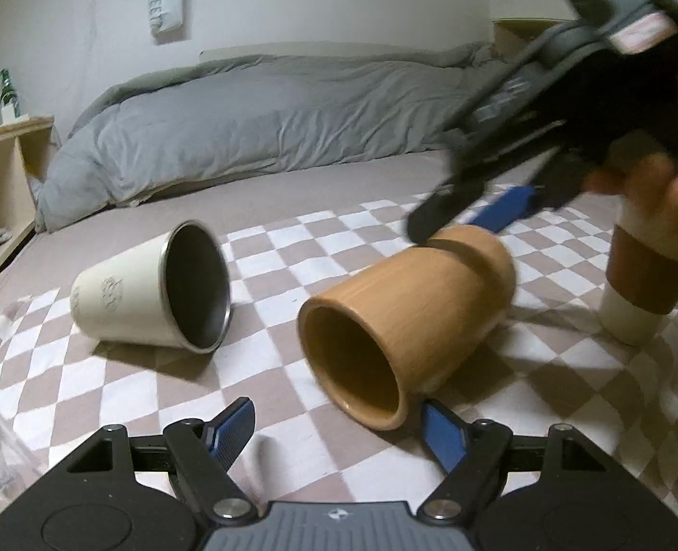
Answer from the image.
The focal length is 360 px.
The wooden cup at (409,326) or the checkered cloth at (290,240): which one is farther away from the camera?
The checkered cloth

What's the distance to point (591,132) from the camera position? Write numbers in words.
Eleven centimetres

Please report the distance between the lens and the cream tumbler at (151,297). Write numbers in words.
Eighteen centimetres

Let me know the depth of the sleeved cup at (644,288). Write numbers in words.
Eighteen centimetres

Range to point (163,254)? Write numbers in words.
Eighteen centimetres

How long would a straight line from the checkered cloth at (290,240) to the wooden cup at (409,326) be? Write numbers in words.
Twenty-four centimetres

